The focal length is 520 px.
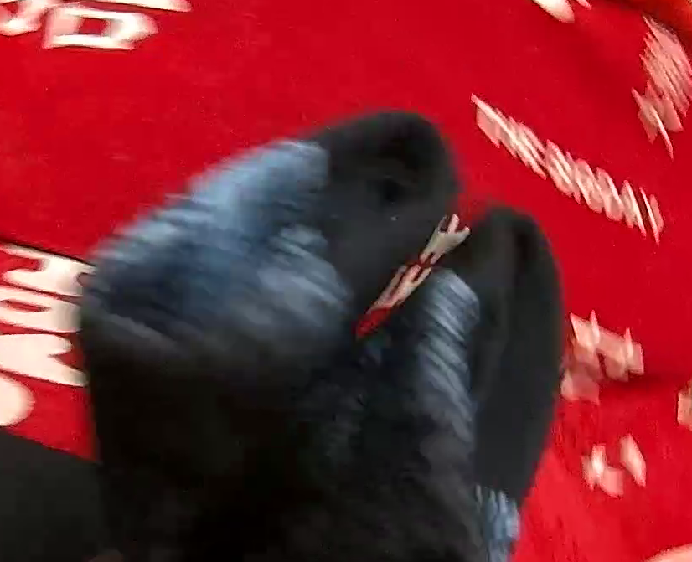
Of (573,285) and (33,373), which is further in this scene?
(573,285)

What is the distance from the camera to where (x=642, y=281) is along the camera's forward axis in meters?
0.649

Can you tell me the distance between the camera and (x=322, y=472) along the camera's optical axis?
66mm

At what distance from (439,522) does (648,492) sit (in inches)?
22.17

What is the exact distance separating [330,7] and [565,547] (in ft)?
1.792

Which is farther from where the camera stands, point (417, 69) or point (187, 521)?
point (417, 69)

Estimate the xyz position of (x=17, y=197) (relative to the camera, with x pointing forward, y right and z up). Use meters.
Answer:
(0.441, -0.330, 0.093)

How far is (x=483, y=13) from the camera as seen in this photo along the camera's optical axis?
530 millimetres

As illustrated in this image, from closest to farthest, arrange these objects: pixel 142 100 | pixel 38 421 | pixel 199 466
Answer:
pixel 199 466, pixel 38 421, pixel 142 100

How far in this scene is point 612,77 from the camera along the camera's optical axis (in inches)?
23.55

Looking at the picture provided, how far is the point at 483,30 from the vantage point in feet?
1.751

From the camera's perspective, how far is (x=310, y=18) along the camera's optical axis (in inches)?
18.80

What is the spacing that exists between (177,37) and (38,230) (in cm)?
24.7

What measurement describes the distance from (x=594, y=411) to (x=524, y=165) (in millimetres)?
324

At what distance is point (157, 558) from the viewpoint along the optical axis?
2.53 inches

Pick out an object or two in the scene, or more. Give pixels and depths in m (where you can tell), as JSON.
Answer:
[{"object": "red cloth", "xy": [104, 104], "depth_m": 0.442}, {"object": "pants", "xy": [296, 355]}]

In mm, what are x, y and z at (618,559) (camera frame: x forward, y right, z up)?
(366, 259, -239)

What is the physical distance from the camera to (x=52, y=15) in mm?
430
